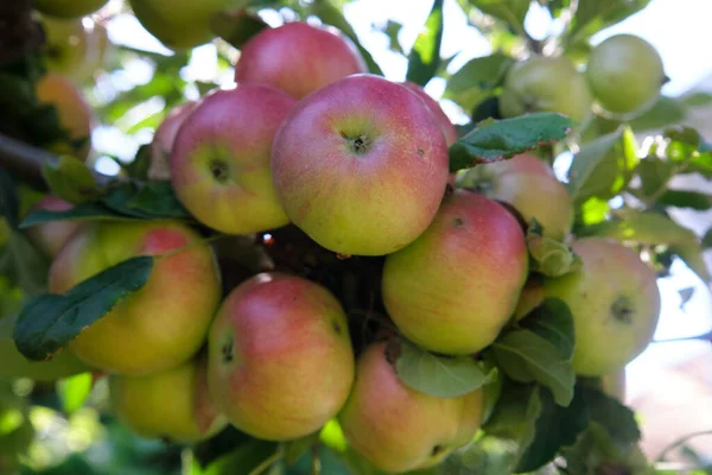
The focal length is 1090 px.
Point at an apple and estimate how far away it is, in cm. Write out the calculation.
Location: (360, 165)
Edges: (345, 77), (376, 253)
Size in the image = sqrt((376 - 345)^2 + (253 - 77)^2) = 179 px
Actual size: about 6.8 cm
Distance from the camera = focal length * actual size / size in the image = 1090 * 6.8 / 179 = 41.4 cm
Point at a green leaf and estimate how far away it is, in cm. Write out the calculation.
Location: (76, 308)
Edges: (17, 344), (153, 259)
Size in the image = sqrt((153 - 17)^2 + (344 - 259)^2) = 160 px
Actual size: about 6.7 cm
Distance from the camera = focal length * actual size / size in the image = 1090 * 6.7 / 160 = 45.6 cm
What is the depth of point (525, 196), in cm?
50.0
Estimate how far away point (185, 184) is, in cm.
48.2
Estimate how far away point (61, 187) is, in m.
0.502
